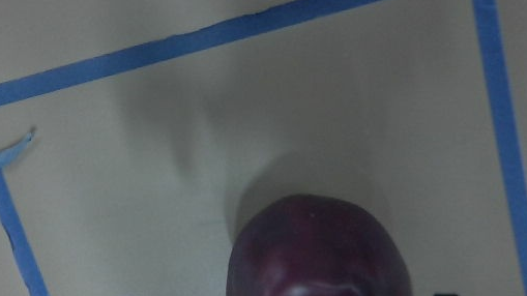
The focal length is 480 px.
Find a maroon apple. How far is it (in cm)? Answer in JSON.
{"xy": [319, 295], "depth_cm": 16.8}
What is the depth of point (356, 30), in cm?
20.7
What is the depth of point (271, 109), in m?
0.216
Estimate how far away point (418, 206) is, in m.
0.223
